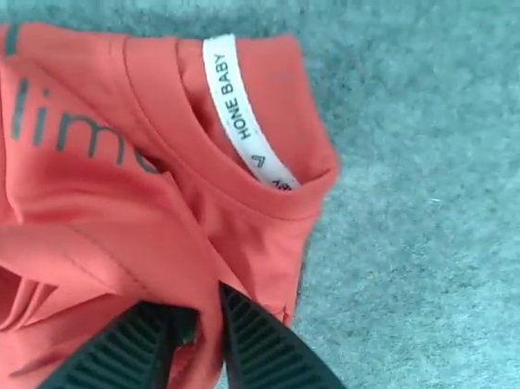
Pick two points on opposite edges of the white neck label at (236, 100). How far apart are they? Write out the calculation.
True size ≈ 5.0 cm
Endpoints: (209, 38), (275, 186)
Apparent size = √((275 - 209)² + (186 - 38)²) = 162 px
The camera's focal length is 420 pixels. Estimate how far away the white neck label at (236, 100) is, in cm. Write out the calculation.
Depth = focal length · true size / apparent size = 420 · 5.0 / 162 = 13.0 cm
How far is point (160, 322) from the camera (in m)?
0.111
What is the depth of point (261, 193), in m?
0.141
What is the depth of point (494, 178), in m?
0.165
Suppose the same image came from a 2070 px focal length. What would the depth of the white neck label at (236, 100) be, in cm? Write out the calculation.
Depth = focal length · true size / apparent size = 2070 · 5.0 / 162 = 63.9 cm
